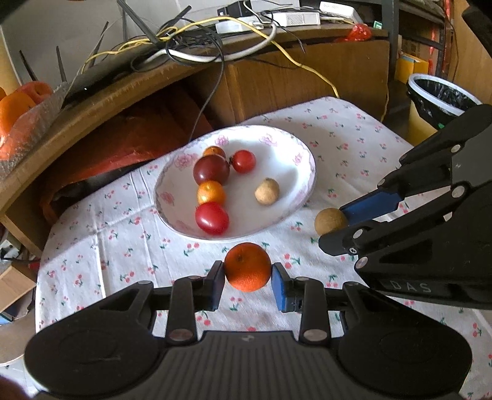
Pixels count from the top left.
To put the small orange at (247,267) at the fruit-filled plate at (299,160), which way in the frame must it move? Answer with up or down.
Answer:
up
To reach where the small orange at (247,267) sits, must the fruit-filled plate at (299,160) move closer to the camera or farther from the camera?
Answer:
closer
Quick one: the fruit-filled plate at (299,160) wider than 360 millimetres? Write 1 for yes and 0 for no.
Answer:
0
